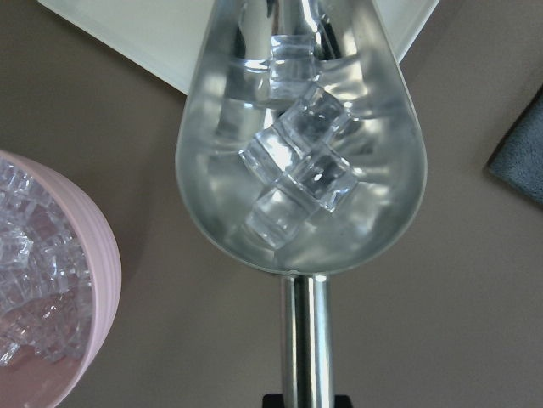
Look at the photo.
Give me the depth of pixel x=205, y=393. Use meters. 0.35 m.
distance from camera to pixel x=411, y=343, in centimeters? 32 cm.
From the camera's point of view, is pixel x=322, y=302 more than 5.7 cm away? Yes.
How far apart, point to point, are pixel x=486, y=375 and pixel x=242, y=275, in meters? 0.21 m.
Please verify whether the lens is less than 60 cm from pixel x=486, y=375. Yes.
